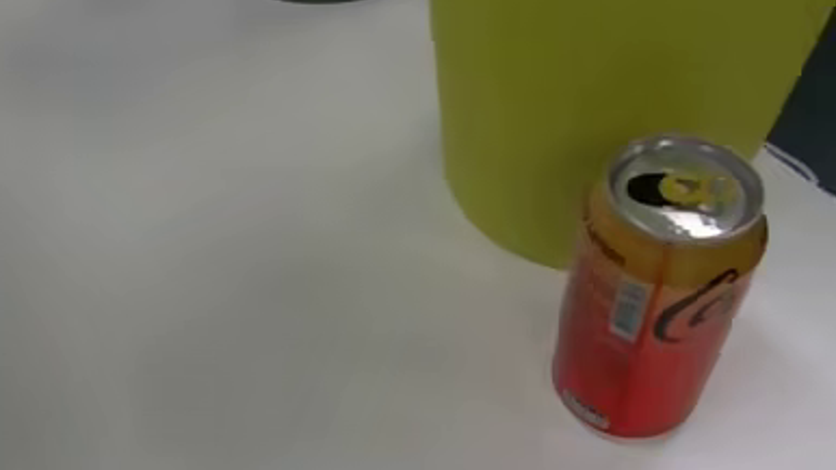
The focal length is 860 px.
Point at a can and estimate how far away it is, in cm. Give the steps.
Position in the image: (657, 315)
Edge pixels: (576, 252), (731, 321)
Apparent span = √((731 − 576)² + (321 − 252)²) = 170 px
Physical span ≈ 6.1 cm
Distance = focal length × physical span / apparent span = 860 × 6.1 / 170 = 30.9 cm
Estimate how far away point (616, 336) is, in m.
0.32
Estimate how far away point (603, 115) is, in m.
0.35
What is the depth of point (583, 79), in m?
0.34
